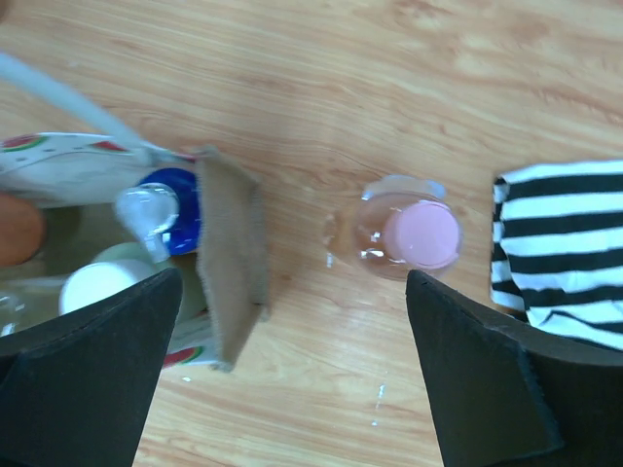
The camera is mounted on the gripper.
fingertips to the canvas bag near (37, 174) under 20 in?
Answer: yes
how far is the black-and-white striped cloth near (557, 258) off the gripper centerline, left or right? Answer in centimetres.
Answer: right by 24.3 cm
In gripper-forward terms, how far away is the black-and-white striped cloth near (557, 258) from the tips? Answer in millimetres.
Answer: 130 mm
